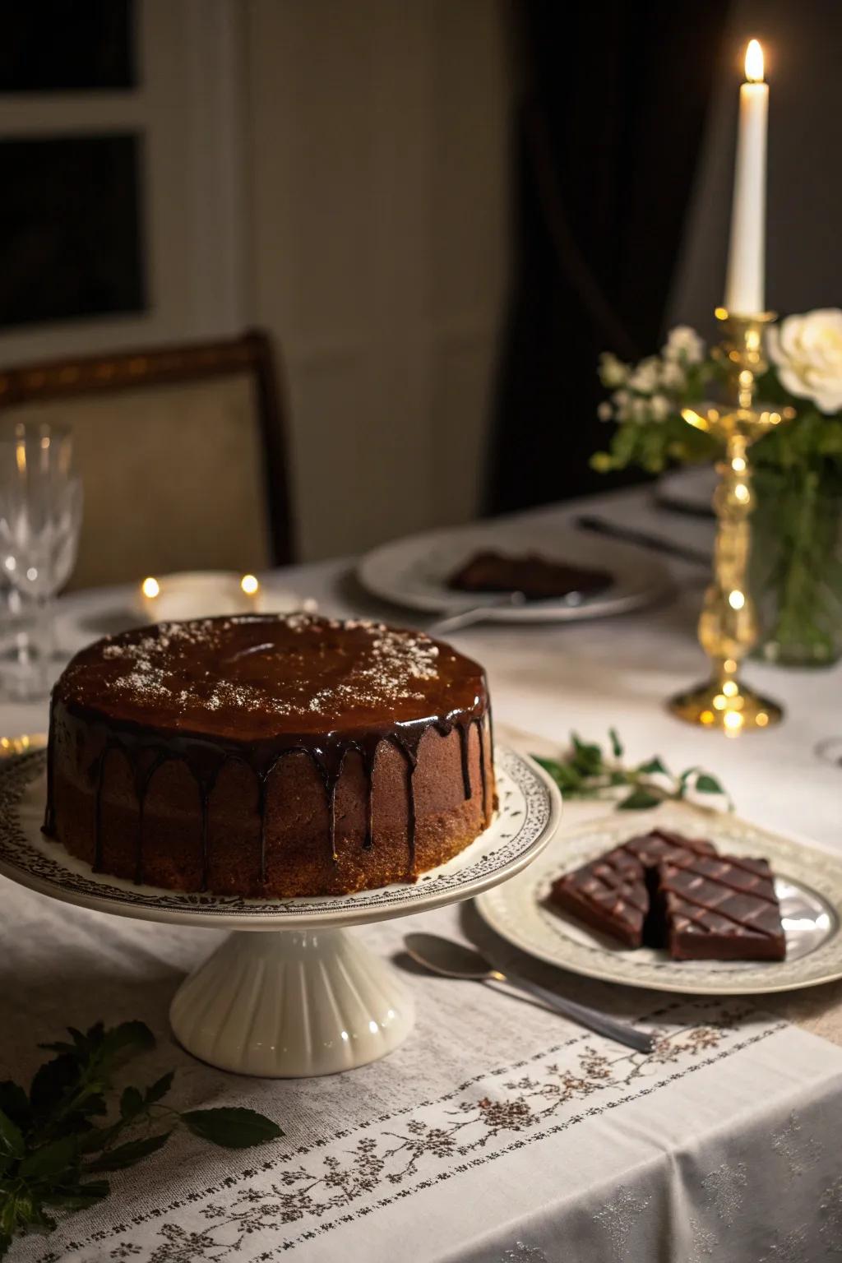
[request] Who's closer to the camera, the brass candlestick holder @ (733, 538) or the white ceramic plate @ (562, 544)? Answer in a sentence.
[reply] Between the brass candlestick holder @ (733, 538) and the white ceramic plate @ (562, 544), the lens is nearest to the brass candlestick holder.
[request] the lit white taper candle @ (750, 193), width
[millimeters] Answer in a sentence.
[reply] The estimated width of the lit white taper candle @ (750, 193) is 19 millimeters.
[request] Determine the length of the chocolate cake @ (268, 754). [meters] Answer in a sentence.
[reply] The longest measurement of the chocolate cake @ (268, 754) is around 0.216 meters.
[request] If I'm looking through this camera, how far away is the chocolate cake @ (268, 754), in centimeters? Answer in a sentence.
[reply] From the viewpoint of this photo, the chocolate cake @ (268, 754) is 116.6 centimeters away.
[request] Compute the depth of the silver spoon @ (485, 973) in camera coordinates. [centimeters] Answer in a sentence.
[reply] Measured from the camera, the silver spoon @ (485, 973) is 127.3 centimeters away.
